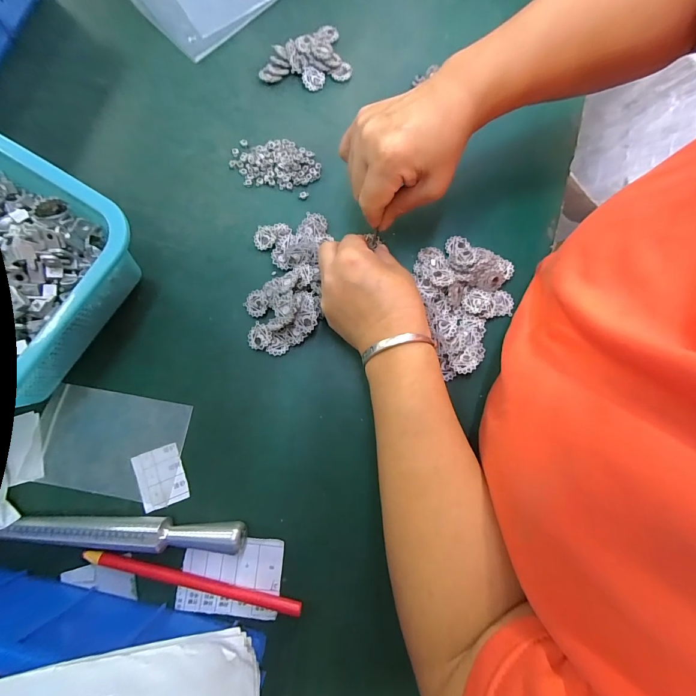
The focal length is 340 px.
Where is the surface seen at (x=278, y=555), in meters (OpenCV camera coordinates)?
(-0.054, 0.162, 0.261)

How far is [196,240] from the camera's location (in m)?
0.32

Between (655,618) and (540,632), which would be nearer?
(655,618)

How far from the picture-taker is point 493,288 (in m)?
0.30

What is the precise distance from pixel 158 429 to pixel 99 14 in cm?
47.6

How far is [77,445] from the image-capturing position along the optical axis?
277mm

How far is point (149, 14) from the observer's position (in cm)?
36.7

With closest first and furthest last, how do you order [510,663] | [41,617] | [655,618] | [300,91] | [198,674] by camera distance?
[655,618] < [510,663] < [198,674] < [41,617] < [300,91]

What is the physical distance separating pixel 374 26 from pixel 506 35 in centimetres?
21.3

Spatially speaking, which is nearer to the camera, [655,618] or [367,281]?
[655,618]

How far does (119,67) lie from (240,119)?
0.512 ft

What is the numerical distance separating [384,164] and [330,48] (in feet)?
0.76

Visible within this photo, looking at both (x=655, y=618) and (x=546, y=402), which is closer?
(x=655, y=618)

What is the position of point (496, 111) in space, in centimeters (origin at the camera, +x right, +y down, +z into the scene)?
(10.9, -17.4, 24.6)

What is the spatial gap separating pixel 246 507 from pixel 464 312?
0.25 m

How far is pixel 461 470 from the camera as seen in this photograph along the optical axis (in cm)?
20.3

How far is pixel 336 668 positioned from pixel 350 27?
0.60m

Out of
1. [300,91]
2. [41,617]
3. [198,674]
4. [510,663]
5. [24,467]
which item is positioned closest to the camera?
[510,663]

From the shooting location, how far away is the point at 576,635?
0.394 feet

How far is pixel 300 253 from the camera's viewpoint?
30.1 cm

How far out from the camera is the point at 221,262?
0.32m

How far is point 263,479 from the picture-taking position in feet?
0.91

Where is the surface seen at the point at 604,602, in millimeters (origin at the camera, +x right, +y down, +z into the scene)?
(88, 87, 115)
